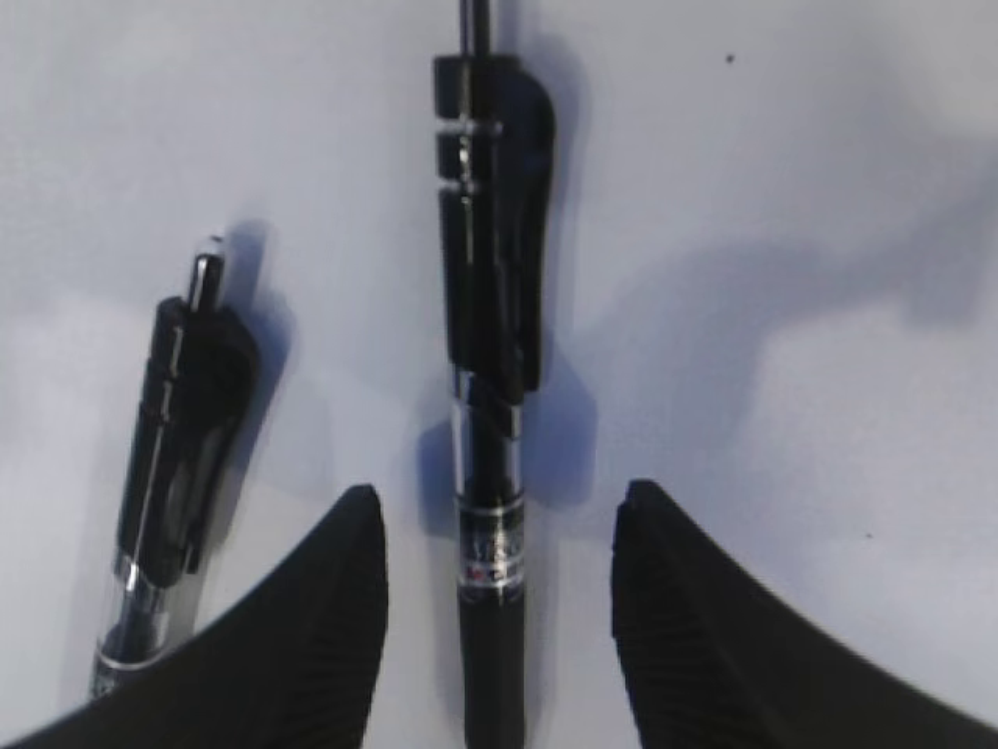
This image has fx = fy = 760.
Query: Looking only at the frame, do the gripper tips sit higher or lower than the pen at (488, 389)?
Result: lower
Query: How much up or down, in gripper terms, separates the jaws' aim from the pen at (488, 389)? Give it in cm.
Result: 2.1 up
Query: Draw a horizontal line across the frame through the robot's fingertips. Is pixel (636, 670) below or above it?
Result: below
